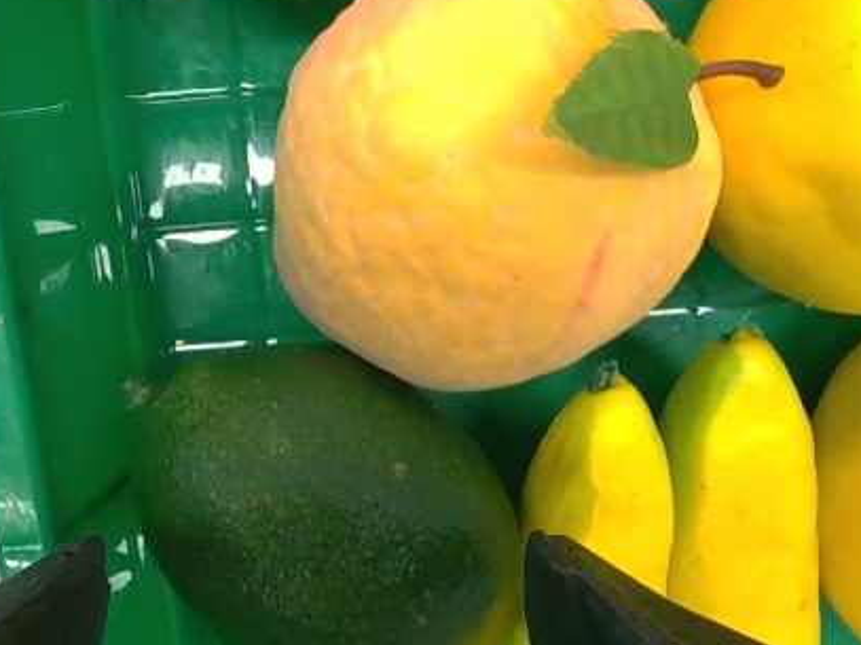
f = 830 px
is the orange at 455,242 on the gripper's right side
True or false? true
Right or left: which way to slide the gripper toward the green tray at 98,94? left
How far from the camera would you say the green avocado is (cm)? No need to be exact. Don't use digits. fifteen centimetres
